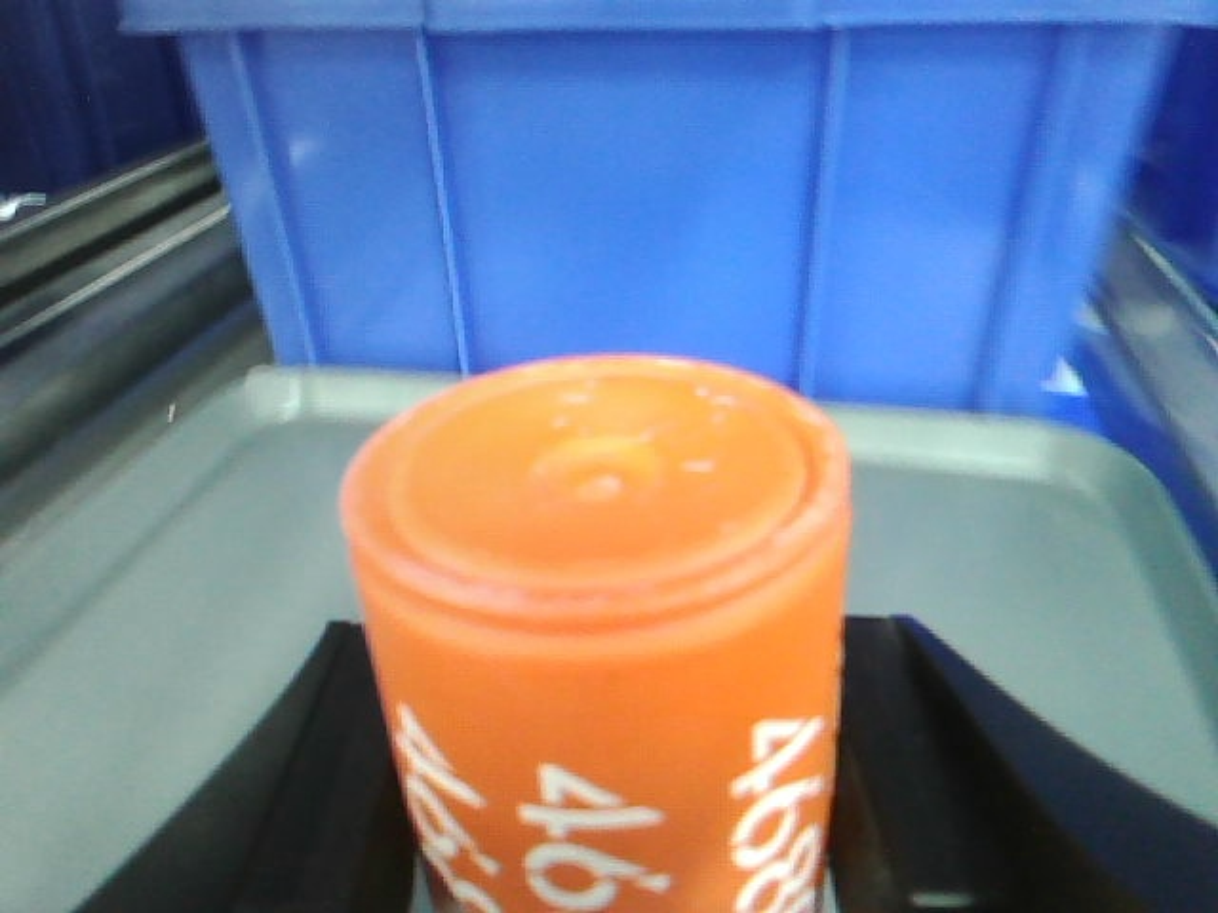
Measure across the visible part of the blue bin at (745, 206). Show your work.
True size ≈ 32.5 cm
Endpoints: (235, 206), (1112, 206)
Size in the image = 1112 - 235 = 877 px
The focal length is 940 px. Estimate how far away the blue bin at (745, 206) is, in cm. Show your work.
Distance = focal length * true size / size in the image = 940 * 32.5 / 877 = 34.8 cm
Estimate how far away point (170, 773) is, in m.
0.24
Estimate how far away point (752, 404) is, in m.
0.09
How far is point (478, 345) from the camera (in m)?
0.40
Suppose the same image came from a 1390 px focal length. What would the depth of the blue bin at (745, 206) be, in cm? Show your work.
Distance = focal length * true size / size in the image = 1390 * 32.5 / 877 = 51.5 cm
